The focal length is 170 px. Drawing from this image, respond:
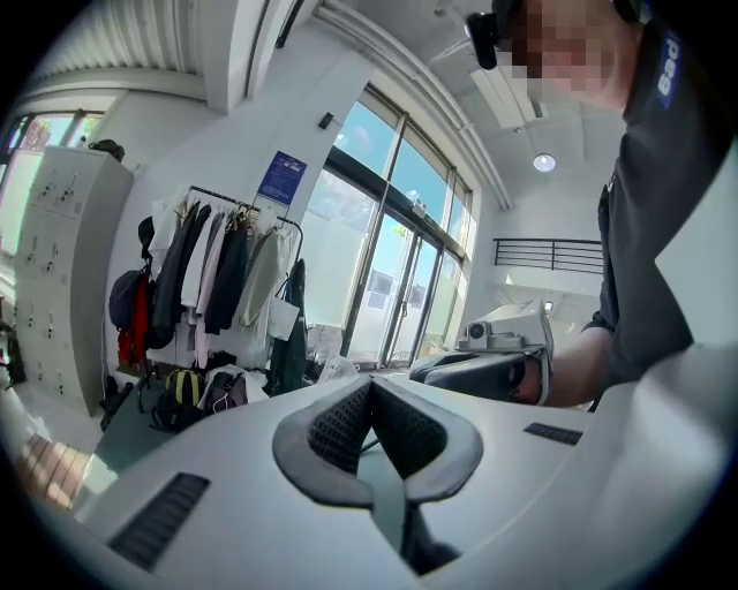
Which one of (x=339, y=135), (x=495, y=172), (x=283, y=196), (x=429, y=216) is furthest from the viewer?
(x=495, y=172)

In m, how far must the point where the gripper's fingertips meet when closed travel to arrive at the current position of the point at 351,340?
2.372

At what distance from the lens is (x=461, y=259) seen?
4.071 m

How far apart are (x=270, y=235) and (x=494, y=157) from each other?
5.955 meters

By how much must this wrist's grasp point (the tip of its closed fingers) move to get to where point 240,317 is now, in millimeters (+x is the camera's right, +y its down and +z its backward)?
(-744, 86, -739)

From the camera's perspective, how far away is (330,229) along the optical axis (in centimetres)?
206.3

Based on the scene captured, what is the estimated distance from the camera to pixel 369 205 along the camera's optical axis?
2338mm

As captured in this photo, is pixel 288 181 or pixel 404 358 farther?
pixel 404 358

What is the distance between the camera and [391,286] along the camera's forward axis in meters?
2.744

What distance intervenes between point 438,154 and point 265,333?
184.44 inches

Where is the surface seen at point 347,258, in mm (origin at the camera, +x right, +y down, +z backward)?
(-300, -457, -2266)

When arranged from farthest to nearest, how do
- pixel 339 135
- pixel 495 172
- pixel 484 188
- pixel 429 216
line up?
1. pixel 484 188
2. pixel 495 172
3. pixel 429 216
4. pixel 339 135

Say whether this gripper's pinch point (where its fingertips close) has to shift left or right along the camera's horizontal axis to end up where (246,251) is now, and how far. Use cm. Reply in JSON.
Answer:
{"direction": "left", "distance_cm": 76.9}

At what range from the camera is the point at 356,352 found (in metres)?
2.518

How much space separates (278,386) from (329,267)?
4.715 feet

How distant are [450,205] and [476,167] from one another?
1673 millimetres

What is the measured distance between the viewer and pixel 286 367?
52.70 inches

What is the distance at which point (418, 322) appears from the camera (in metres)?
3.310

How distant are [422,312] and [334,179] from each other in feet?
9.023

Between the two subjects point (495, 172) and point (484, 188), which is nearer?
point (495, 172)

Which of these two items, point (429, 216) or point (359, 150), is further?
point (429, 216)

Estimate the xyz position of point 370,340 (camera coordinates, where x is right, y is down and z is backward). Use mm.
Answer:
(7, 739, -2643)

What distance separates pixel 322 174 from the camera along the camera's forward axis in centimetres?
186.4

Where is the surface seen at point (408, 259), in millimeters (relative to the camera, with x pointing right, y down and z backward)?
(656, -568, -2895)

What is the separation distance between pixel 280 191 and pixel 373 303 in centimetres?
183.9

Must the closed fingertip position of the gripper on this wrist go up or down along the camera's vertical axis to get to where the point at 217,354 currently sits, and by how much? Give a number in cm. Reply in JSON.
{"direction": "down", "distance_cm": 47.7}

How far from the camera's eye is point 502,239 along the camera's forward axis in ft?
14.902
